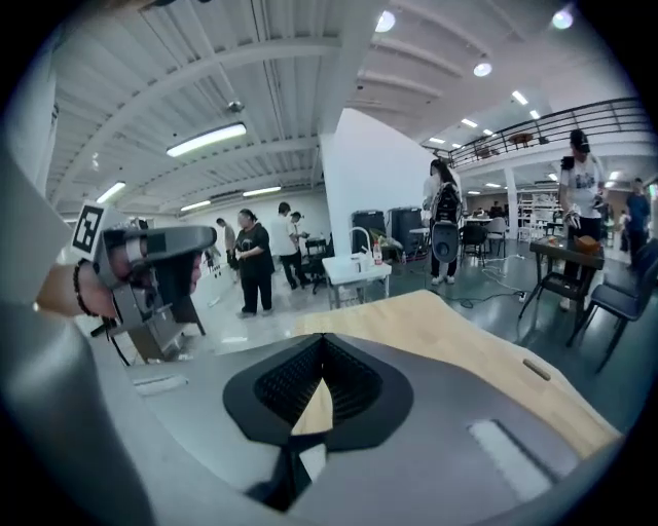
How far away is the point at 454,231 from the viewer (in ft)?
4.525

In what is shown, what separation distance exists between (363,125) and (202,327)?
15.197 ft

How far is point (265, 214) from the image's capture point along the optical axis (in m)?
4.818

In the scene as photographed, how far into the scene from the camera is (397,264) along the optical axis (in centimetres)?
287.3

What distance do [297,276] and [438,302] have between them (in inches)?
105.06

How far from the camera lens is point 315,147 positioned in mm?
2500

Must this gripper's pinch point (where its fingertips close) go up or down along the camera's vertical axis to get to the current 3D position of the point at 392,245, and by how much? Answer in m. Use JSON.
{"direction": "up", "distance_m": 0.257}

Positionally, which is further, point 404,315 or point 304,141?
point 304,141

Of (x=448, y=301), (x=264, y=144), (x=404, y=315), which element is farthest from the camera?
(x=264, y=144)

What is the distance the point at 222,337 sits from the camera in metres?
1.654

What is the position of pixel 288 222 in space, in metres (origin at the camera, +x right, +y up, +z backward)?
(-0.692, 0.662, -2.725)

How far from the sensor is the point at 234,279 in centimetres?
393.1

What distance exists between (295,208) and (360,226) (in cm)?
302.3

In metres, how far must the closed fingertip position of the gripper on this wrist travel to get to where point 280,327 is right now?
1.995

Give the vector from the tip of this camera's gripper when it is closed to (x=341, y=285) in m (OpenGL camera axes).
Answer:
(0.123, -0.148, -1.070)

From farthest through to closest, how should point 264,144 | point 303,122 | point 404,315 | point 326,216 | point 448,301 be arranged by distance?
point 326,216 > point 264,144 > point 303,122 > point 448,301 > point 404,315

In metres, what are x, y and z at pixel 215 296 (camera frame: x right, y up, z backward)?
(-2.457, -0.829, -2.960)

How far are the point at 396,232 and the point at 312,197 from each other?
314.5 centimetres

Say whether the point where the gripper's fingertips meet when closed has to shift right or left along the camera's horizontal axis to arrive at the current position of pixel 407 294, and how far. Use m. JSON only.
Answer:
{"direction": "right", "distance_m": 0.472}

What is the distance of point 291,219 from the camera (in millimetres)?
2877

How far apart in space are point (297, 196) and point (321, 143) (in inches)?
113.37

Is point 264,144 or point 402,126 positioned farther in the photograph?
point 402,126

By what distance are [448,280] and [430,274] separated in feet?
1.479

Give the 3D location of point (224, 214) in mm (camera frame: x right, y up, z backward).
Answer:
(-3467, 1525, -4630)

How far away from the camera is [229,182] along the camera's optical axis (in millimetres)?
3807

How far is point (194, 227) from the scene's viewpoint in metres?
0.148

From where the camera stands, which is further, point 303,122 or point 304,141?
point 304,141
